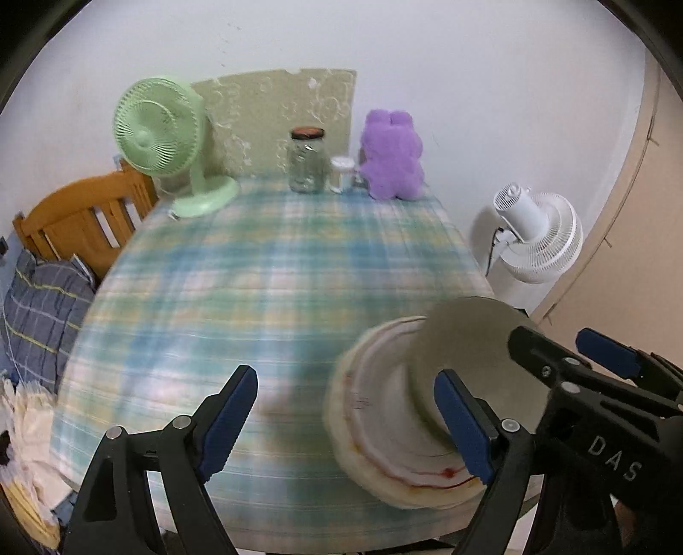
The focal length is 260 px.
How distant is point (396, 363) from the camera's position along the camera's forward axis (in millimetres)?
266

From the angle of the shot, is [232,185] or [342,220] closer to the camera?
[342,220]

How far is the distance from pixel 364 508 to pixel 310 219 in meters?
0.457

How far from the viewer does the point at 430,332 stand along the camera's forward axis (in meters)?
0.183

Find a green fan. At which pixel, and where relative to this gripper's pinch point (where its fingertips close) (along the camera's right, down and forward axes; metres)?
(167, 141), offset (-0.299, -0.299, 0.177)

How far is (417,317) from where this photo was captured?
28.7cm

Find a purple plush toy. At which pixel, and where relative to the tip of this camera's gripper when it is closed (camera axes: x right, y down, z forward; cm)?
[393,156], offset (10.3, -33.2, 35.7)

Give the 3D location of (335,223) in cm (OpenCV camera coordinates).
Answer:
(-1.6, -13.8, 47.2)

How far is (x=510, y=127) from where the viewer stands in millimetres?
500

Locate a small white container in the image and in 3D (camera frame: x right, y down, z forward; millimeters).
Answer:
(342, 173), at (-3, -264, 512)

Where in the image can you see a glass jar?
(306,160)

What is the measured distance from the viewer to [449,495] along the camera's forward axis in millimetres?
166

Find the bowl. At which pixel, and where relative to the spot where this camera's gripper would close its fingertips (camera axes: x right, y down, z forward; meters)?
(465, 342), offset (0.093, -0.001, 0.054)

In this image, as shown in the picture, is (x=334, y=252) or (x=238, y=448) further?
(x=334, y=252)

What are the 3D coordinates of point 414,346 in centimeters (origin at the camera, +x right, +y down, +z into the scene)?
(4.8, 3.3, 17.6)

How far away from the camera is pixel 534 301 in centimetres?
114.0

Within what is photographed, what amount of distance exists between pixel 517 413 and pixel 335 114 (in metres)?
0.637

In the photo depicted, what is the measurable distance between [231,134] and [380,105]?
0.363 m

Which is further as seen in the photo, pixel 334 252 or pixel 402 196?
pixel 402 196

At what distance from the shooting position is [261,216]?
1.564 ft

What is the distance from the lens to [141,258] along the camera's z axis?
0.386 metres

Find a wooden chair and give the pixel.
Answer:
[86,218]

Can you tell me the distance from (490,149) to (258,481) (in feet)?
2.792
